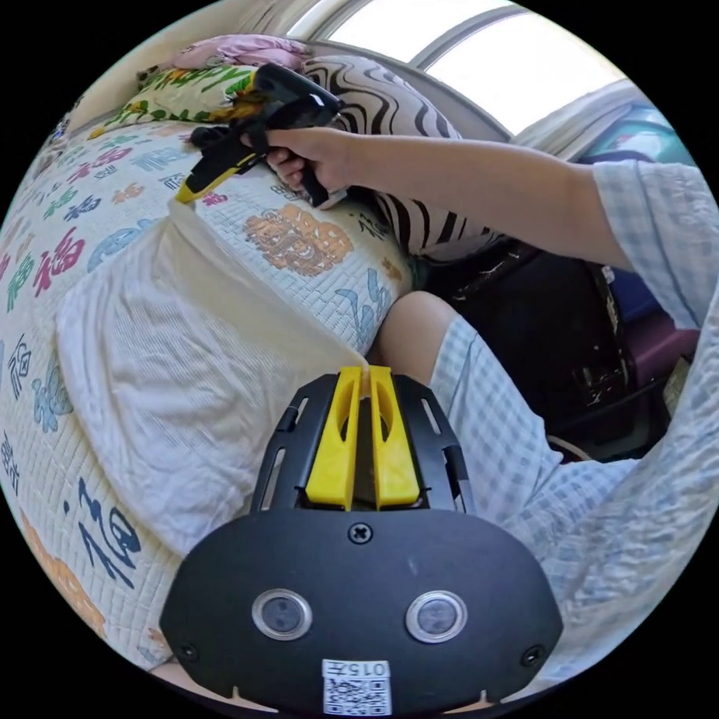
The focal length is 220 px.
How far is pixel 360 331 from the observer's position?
34.8cm

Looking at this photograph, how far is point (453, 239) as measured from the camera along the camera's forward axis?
1.559 ft

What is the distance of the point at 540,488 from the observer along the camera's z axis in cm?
16.0

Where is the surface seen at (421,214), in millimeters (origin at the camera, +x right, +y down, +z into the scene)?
(146, -350, 445)

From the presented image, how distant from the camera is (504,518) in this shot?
0.153 metres

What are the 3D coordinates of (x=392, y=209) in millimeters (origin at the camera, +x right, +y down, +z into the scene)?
(81, -381, 472)

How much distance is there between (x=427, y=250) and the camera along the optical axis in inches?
20.62

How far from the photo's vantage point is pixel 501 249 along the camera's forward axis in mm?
468

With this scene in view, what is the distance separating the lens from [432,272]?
0.604 metres

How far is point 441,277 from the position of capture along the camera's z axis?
0.600 meters

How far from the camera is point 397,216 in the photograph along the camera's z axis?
0.482 meters
